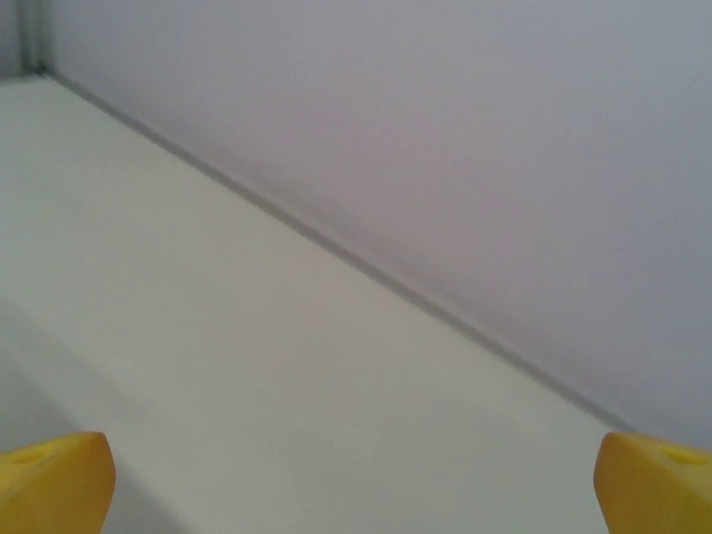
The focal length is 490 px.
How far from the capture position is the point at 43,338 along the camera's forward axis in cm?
40.1

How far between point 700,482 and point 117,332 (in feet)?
1.467

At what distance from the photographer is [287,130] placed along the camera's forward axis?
2.079ft

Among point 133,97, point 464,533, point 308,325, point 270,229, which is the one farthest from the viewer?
point 133,97

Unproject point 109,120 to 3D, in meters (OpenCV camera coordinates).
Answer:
(-0.346, -0.205, 0.673)

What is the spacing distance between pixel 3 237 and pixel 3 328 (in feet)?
0.381

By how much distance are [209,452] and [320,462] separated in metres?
0.090

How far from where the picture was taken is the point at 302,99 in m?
0.603

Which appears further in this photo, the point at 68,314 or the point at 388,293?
the point at 388,293

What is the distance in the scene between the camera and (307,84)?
59.1 cm

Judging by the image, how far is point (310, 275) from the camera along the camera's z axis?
1.894ft

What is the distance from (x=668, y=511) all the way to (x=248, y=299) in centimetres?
46.9

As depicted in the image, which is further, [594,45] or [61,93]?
[61,93]

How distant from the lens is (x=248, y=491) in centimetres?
36.7

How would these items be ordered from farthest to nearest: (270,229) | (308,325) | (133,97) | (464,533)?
(133,97) → (270,229) → (308,325) → (464,533)

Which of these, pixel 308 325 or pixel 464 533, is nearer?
pixel 464 533

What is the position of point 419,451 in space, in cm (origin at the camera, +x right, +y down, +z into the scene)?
(5.8, 17.1, 44.6)

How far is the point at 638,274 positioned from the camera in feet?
1.704

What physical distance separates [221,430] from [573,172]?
422 millimetres

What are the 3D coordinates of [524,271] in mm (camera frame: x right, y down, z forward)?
(201, 6, 577)

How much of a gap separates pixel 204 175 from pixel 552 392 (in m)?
0.522

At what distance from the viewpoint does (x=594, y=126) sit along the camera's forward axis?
46.9 centimetres

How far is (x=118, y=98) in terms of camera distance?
2.419 ft
